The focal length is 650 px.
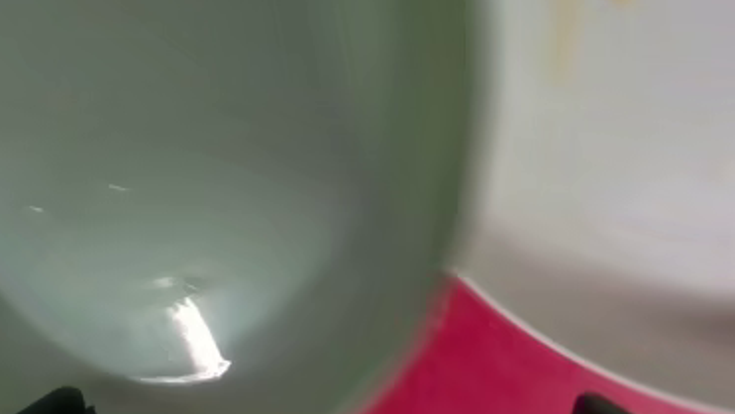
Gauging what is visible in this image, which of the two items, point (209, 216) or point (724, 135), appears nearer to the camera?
point (724, 135)

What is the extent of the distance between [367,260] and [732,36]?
9.2 centimetres

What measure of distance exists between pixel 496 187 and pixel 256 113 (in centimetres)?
5.9

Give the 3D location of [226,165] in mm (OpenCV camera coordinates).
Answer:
(-35, -10, 159)

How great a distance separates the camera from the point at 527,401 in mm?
162

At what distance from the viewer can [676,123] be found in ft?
0.46

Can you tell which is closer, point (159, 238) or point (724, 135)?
point (724, 135)

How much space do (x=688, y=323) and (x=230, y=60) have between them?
122mm

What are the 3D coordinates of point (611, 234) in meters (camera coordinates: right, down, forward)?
(0.055, 0.006, 0.149)

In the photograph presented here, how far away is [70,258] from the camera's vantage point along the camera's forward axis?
0.17 m

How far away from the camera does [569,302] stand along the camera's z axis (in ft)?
0.51

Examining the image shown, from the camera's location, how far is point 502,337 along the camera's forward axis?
15.9cm

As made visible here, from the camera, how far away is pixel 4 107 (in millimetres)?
164

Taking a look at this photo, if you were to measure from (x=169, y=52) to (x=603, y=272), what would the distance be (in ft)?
0.38

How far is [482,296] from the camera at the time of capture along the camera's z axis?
0.16m

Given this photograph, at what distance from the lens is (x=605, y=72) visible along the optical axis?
140 mm

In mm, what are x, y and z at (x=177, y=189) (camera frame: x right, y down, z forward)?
(-49, -5, 162)

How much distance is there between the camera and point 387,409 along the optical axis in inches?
6.67

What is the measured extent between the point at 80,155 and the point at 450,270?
0.328 feet

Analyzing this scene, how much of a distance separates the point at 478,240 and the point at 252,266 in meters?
0.06

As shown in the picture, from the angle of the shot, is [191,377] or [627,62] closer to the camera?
[627,62]
